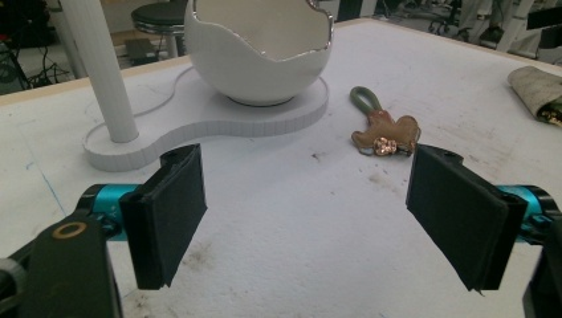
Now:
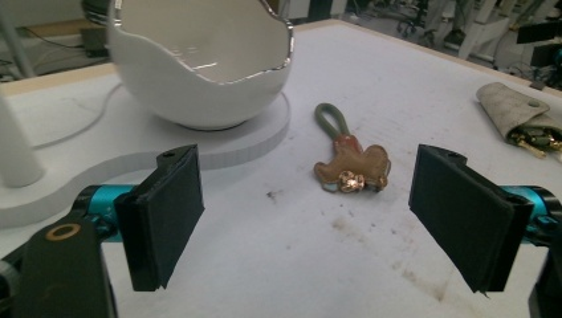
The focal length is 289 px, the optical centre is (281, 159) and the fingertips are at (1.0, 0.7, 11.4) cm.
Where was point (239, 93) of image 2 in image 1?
[289, 70]
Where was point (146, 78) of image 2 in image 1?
[216, 59]
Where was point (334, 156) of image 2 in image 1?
[369, 126]
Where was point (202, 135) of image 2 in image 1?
[255, 110]
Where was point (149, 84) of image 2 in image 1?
[218, 63]
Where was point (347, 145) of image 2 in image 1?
[381, 117]
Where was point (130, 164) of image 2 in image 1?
[199, 131]
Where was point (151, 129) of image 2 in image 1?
[214, 104]
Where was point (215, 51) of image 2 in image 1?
[265, 40]
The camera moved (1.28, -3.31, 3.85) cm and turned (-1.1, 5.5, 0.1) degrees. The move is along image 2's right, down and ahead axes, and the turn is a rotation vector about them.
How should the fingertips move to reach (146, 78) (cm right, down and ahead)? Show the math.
Same point in image 1: (216, 59)
Lens distortion: small
Without the rotation = (216, 59) rotated by (1.1, -5.5, -0.1) degrees = (185, 50)
Shift in x = 185 - 146 = 39 px
Pixels from centre = 185 - 281 = -96 px
Depth = (focal length * move right - pixels from centre * move ahead) / shift = (289 * 1.28 - (-96) * 3.85) / 39 = (369.92 - (-369.6)) / 39 = 739.52 / 39 = 19.0 cm
Right of the camera = (x - centre x) * depth / focal length = (146 - 281) * 19.0 / 289 = -8.9 cm
Down from the camera = (y - centre y) * depth / focal length = (78 - 159) * 19.0 / 289 = -5.3 cm
From the fingertips = (right, down, depth) - fingertips = (-8.9, -5.3, 19.0) - (1.0, 0.7, 11.4) = (-9.9, -6.0, 7.6) cm
Between the fingers? no
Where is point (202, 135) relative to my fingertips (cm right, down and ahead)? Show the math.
Same point in image 1: (255, 110)
Lens distortion: small
Without the rotation = (255, 110) rotated by (1.1, -5.5, -0.1) degrees = (226, 104)
Shift in y = 104 - 135 = -31 px
Pixels from centre = 104 - 159 = -55 px
Depth = (focal length * move down - pixels from centre * move ahead) / shift = (289 * (-3.31) - (-55) * 3.85) / (-31) = (-956.59 - (-211.75)) / (-31) = -744.84 / (-31) = 24.0 cm
Right of the camera = (x - centre x) * depth / focal length = (202 - 281) * 24.0 / 289 = -6.6 cm
Down from the camera = (y - centre y) * depth / focal length = (135 - 159) * 24.0 / 289 = -2.0 cm
From the fingertips = (right, down, depth) - fingertips = (-6.6, -2.0, 24.0) - (1.0, 0.7, 11.4) = (-7.6, -2.7, 12.6) cm
Between the fingers? no
